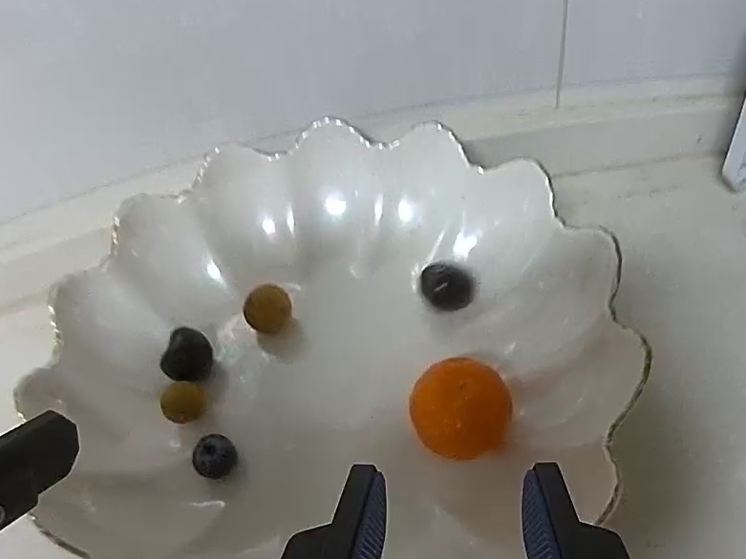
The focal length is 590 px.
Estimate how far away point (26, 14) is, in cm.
21.9
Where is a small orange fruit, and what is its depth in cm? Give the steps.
Position in the image: (458, 405)
Edges: (440, 361), (481, 454)
Span in the image = √((481 − 440)² + (454 − 361)²) = 102 px
True span ≈ 4.5 cm
Distance = focal length × true span ÷ span in the image = 590 × 4.5 ÷ 102 = 26.0 cm
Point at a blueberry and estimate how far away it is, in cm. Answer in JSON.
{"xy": [214, 457], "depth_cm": 25.5}
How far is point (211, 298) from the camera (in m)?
0.32
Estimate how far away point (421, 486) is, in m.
0.26
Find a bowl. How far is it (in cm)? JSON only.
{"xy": [341, 220], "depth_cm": 33.3}
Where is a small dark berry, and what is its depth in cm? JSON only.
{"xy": [447, 284], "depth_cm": 30.3}
